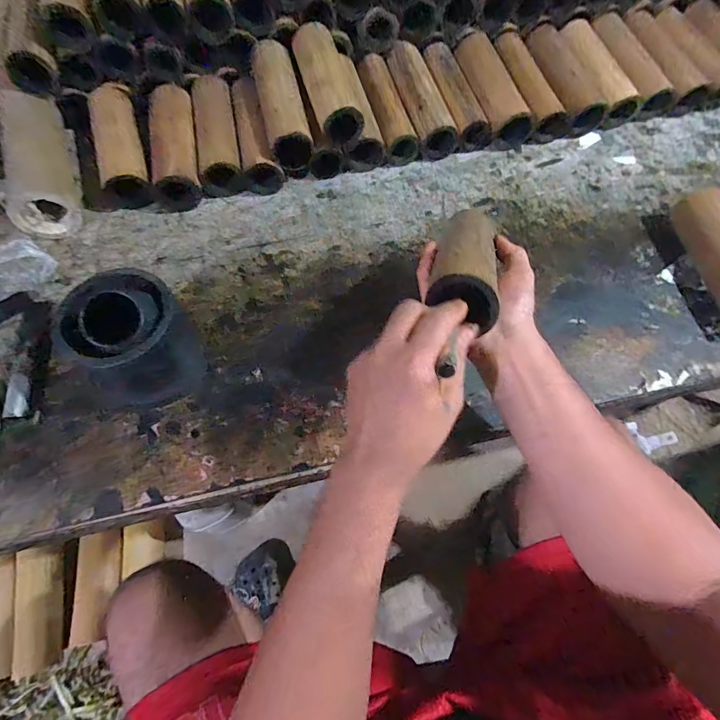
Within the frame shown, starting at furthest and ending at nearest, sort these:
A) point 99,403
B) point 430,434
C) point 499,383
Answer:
point 99,403
point 499,383
point 430,434

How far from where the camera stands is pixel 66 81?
0.564 metres

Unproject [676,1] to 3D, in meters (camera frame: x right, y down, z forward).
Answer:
(0.484, -0.548, 0.643)

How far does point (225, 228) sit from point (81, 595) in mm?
693

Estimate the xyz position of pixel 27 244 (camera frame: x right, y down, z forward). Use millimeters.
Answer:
(-380, -132, 482)

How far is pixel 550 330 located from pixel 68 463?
530 mm

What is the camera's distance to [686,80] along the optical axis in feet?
1.891

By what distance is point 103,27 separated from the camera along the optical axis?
20.93 inches

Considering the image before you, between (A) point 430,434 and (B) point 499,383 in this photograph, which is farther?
(B) point 499,383

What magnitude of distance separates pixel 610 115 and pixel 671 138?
0.331ft

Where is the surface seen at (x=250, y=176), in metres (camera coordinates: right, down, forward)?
(-0.144, -0.239, 0.549)

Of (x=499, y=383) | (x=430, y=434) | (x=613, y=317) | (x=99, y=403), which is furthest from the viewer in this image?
(x=613, y=317)

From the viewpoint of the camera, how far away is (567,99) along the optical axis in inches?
23.12

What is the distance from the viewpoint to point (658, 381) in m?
0.455

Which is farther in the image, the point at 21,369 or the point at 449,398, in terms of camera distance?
the point at 21,369

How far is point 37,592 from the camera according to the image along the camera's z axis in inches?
28.63

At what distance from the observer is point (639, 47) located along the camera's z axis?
23.61 inches

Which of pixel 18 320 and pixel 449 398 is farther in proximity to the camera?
pixel 18 320

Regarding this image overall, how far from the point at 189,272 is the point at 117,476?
0.794 ft

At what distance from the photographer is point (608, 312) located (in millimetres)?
487

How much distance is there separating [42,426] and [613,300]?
638 mm

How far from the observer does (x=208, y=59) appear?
22.88 inches

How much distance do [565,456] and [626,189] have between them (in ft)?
1.434
